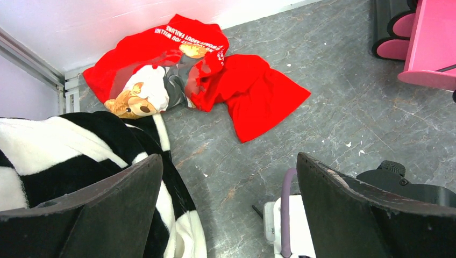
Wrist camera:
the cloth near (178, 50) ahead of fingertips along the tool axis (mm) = 330
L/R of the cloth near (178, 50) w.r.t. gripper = left
